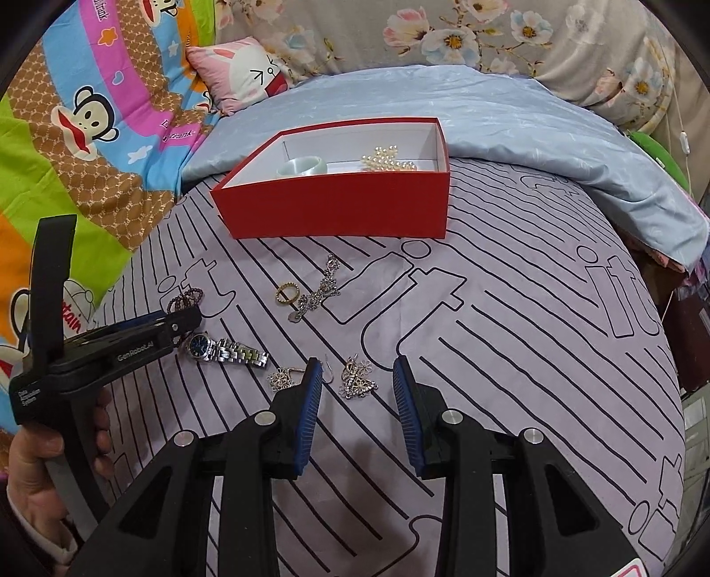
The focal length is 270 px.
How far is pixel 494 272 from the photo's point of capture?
20.2cm

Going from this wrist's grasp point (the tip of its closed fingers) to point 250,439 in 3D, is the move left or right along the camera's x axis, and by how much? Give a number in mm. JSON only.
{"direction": "left", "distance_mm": 31}

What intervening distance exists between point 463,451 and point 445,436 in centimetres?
1.0

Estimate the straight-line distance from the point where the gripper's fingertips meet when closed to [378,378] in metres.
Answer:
0.042

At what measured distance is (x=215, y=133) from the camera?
0.558 meters

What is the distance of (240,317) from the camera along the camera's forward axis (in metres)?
0.213

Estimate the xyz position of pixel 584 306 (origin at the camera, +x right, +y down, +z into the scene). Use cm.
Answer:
(18.3, 0.7, 16.5)

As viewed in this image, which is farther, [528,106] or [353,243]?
[528,106]

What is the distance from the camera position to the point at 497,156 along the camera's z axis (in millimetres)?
310

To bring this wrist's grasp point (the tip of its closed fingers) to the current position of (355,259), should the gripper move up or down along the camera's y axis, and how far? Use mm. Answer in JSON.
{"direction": "up", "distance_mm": 70}

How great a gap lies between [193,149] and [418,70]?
81.7 centimetres

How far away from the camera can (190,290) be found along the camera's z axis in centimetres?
24.0

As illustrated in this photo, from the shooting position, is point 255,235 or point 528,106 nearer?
point 255,235

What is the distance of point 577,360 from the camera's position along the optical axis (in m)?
0.142

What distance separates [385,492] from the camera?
0.122 meters

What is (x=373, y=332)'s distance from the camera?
0.616ft

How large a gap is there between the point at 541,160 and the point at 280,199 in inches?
13.92

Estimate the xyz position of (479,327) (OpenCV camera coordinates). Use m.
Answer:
(0.085, 0.020, 0.175)

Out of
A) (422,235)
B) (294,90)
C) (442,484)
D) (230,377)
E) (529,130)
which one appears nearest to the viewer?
(442,484)

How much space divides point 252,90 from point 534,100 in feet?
3.107

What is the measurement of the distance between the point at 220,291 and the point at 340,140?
265 mm

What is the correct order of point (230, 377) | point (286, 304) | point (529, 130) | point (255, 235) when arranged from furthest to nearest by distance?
point (529, 130) > point (255, 235) > point (286, 304) > point (230, 377)

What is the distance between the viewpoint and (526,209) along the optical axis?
24.7cm

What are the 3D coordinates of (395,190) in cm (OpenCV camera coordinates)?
(3.0, -8.6, 20.5)

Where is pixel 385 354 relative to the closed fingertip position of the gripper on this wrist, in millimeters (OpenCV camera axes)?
(18, 0, 47)

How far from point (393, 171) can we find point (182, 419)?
0.247 metres

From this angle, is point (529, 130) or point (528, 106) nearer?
point (529, 130)
